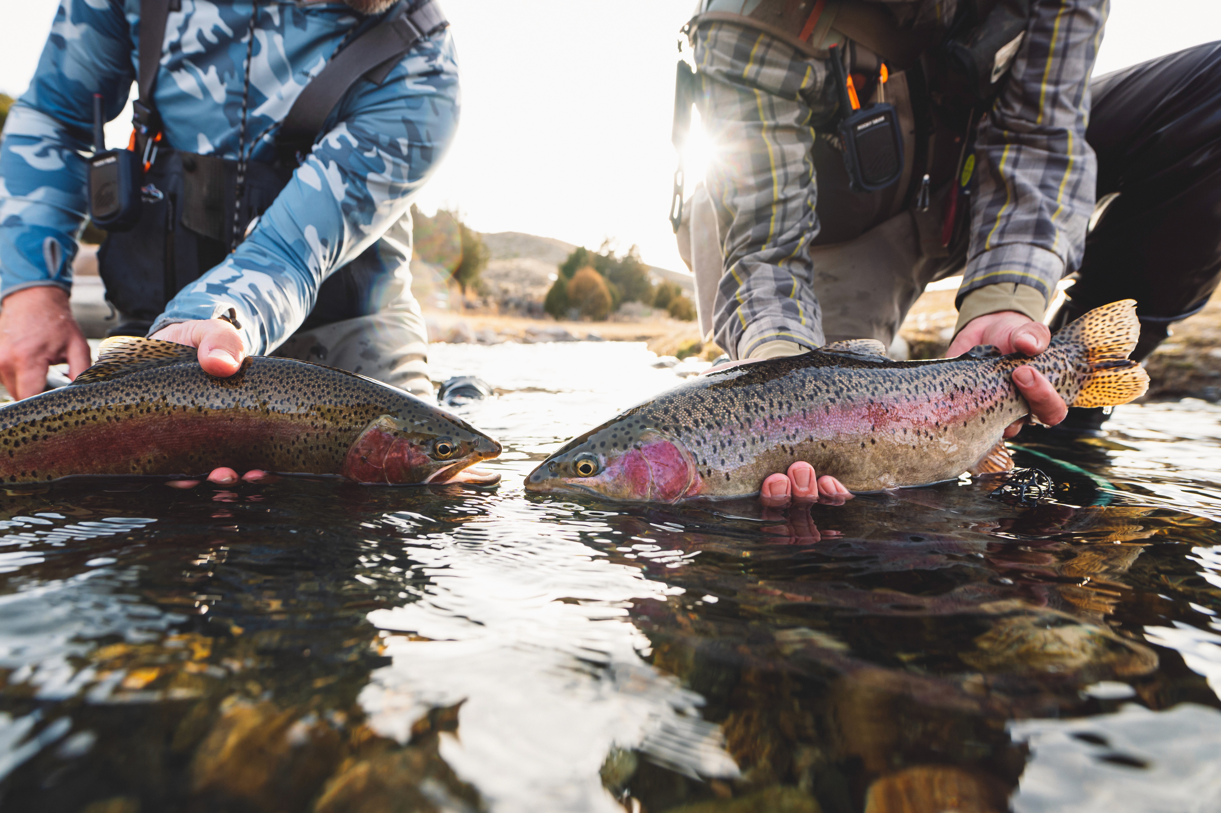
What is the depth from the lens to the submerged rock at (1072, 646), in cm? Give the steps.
Edge pixels: (974, 640), (1157, 656)
Actual span across the line of sight ≈ 8.8 cm
Span in pixels = √((1157 - 974)² + (656 - 640)²) = 184 px
Focal length ≈ 870 px
Depth = focal length · actual span / span in pixels = 870 · 8.8 / 184 = 41.6 cm
